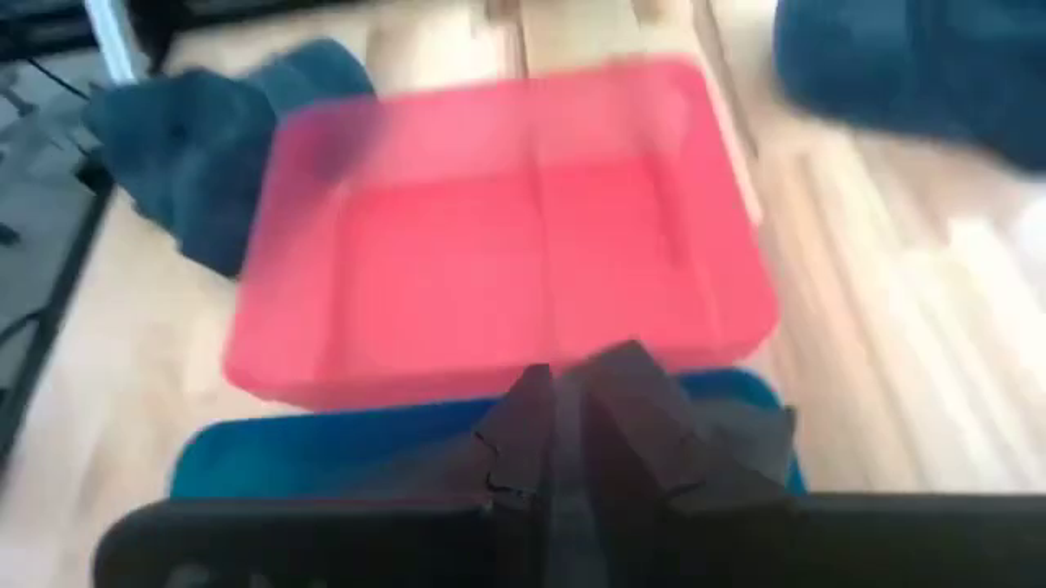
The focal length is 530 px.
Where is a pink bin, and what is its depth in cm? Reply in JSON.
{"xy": [502, 227], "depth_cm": 34.3}
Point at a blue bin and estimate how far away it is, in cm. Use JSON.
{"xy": [285, 456], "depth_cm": 24.2}
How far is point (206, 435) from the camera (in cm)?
23.2
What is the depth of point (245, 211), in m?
0.343
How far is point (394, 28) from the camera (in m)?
0.467
